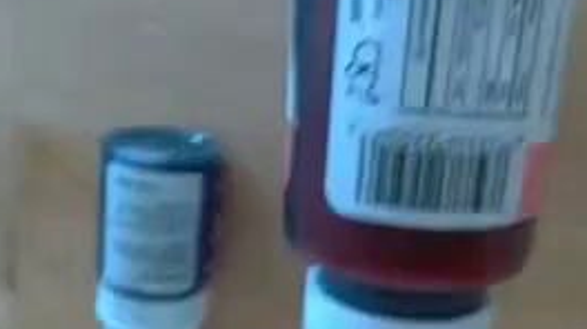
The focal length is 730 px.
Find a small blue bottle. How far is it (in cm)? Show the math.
Location: (152, 238)
Edges: (96, 268), (212, 271)
Span in pixels = sqrt((212 - 96)^2 + (271 - 268)^2) = 116 px
True span ≈ 1.8 cm
Depth = focal length * true span / span in pixels = 730 * 1.8 / 116 = 11.3 cm
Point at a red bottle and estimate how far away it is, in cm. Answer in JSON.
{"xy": [425, 103], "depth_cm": 8.0}
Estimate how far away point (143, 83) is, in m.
0.120
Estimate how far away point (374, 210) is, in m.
0.084
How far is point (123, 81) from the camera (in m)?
0.120
